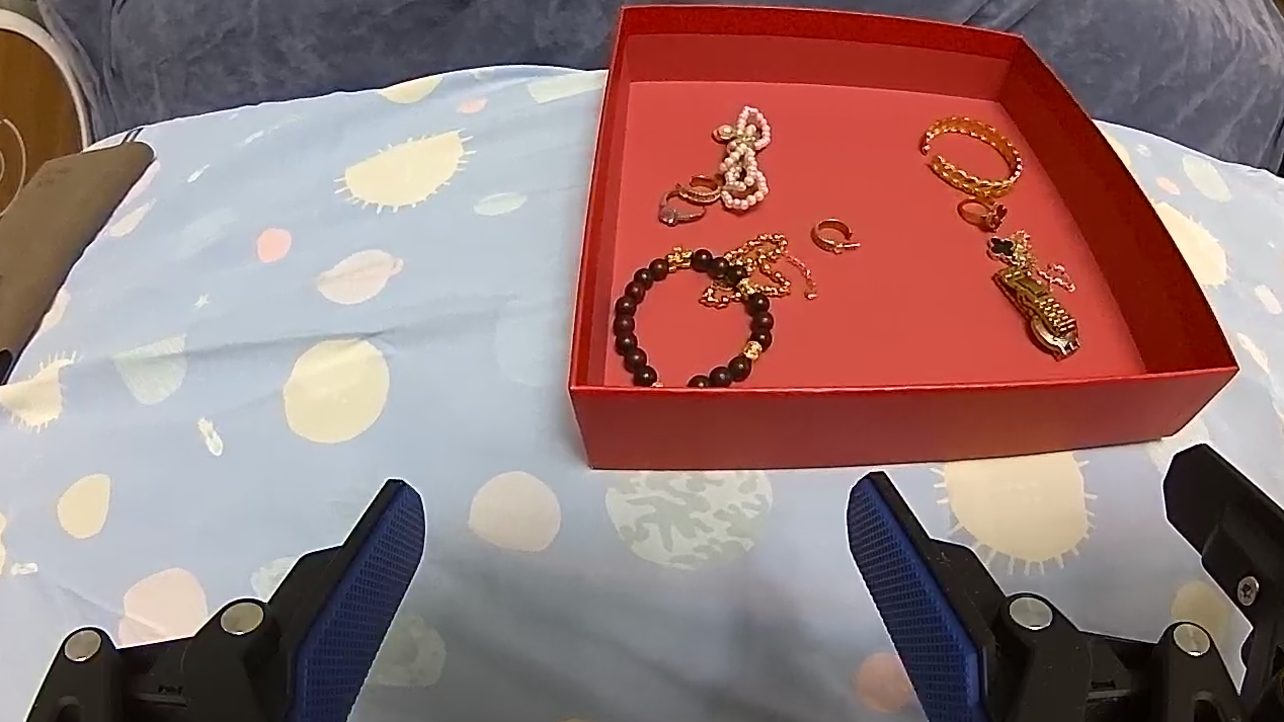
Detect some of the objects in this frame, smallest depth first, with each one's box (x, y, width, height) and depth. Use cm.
red box: [569, 6, 668, 463], 22.4 cm
dark bead bracelet: [612, 248, 162, 140], 24.3 cm
gold ring: [957, 196, 51, 37], 25.9 cm
gold ring: [810, 218, 51, 36], 26.3 cm
white pearl bracelet: [714, 105, 57, 108], 26.6 cm
gold ring: [919, 116, 104, 90], 27.3 cm
gold ring: [672, 174, 51, 32], 28.2 cm

